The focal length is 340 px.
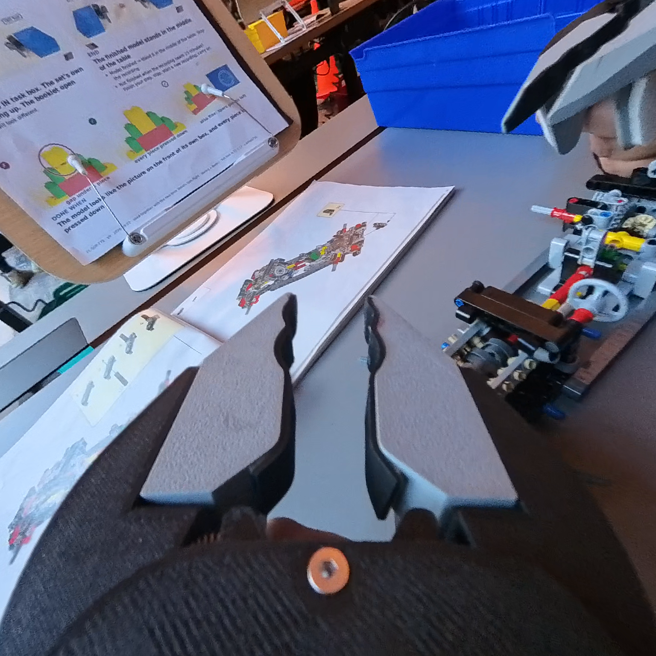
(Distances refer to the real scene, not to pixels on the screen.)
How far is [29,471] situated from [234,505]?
302mm

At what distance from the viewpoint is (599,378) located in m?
0.17

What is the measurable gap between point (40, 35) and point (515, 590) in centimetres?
50.8

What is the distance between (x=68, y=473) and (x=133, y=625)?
0.27m

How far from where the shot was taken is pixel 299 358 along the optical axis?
256mm

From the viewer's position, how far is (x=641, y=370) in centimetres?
17.2

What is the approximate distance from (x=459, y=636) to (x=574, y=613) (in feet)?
0.06

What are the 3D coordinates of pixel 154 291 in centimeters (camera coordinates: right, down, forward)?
(-21.0, -4.4, 42.2)

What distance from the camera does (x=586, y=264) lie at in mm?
191

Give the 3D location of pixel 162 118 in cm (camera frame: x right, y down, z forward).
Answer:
(-17.4, -22.2, 36.9)

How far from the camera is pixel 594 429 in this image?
0.532 feet

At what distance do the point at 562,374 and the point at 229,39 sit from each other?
0.49 m

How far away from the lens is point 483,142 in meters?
0.39

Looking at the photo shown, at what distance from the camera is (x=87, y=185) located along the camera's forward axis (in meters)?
0.34

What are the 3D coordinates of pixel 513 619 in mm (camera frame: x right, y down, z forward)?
(25, 38, 45)

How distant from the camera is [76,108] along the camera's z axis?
0.34 metres

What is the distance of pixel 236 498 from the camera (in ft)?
0.21
